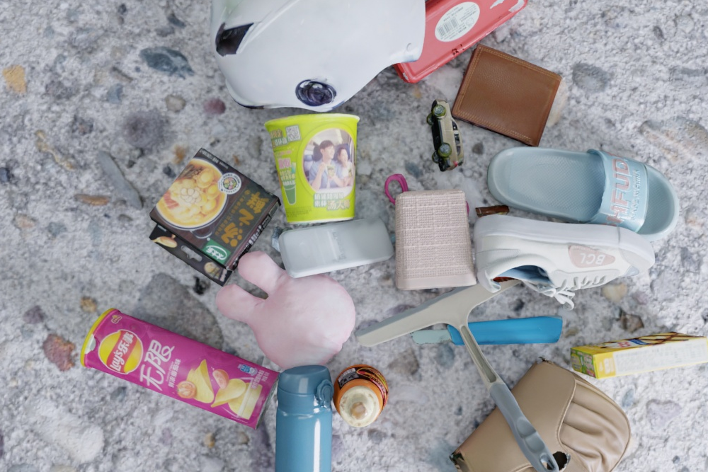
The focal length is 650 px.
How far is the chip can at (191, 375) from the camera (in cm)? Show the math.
Opposite edges: (88, 331), (269, 398)
Physical span across the line of sight ≈ 22.2 cm
Apparent span = sqrt((269 - 88)^2 + (398 - 331)^2) = 193 px
Depth = focal length * physical span / apparent span = 650 * 22.2 / 193 = 74.8 cm
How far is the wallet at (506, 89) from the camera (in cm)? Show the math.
Opposite edges: (461, 80), (550, 113)
Physical span across the line of sight ≈ 12.1 cm
Apparent span = sqrt((550 - 461)^2 + (113 - 80)^2) = 95 px
Depth = focal length * physical span / apparent span = 650 * 12.1 / 95 = 82.8 cm
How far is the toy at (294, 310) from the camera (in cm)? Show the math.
Opposite edges: (237, 265), (347, 340)
Physical span across the line of sight ≈ 15.7 cm
Apparent span = sqrt((347 - 237)^2 + (340 - 265)^2) = 133 px
Depth = focal length * physical span / apparent span = 650 * 15.7 / 133 = 76.7 cm
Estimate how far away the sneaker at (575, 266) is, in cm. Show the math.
Opposite edges: (474, 247), (653, 265)
Physical span across the line of sight ≈ 21.2 cm
Apparent span = sqrt((653 - 474)^2 + (265 - 247)^2) = 180 px
Depth = focal length * physical span / apparent span = 650 * 21.2 / 180 = 76.6 cm
